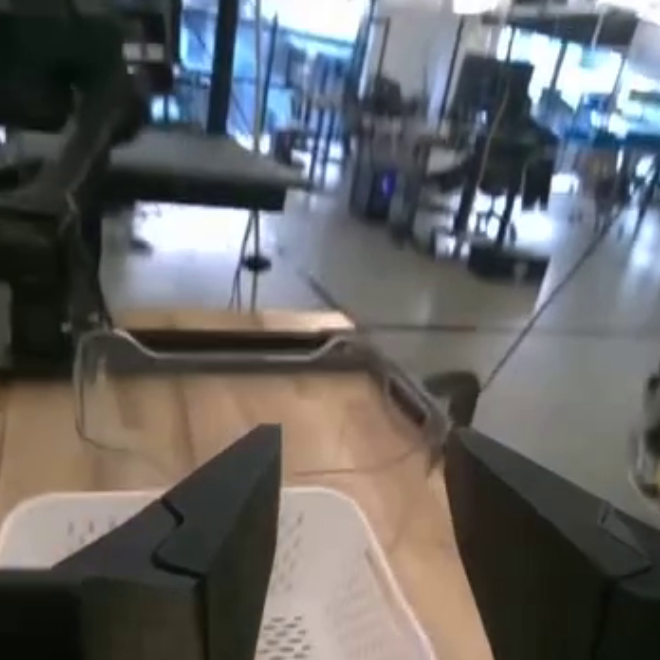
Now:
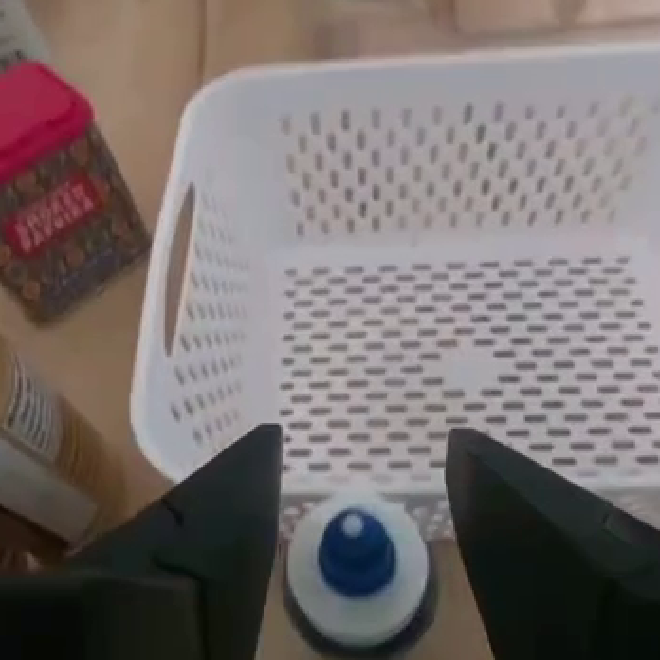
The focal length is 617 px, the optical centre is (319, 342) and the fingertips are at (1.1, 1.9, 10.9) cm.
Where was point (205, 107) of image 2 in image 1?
[25, 516]
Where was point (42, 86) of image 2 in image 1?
out of view
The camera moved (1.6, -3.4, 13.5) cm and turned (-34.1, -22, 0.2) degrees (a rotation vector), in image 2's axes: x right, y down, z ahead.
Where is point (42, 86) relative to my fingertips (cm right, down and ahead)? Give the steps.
Same point in image 1: out of view, so can't triangulate
Estimated depth ≈ 22.3 cm
Right of the camera ≈ -10.1 cm
Down from the camera ≈ -9.4 cm
Offset = (right, down, depth) − fingertips = (-10.1, -9.4, 22.3) − (1.1, 1.9, 10.9) = (-11.2, -11.3, 11.4) cm
Between the fingers? no
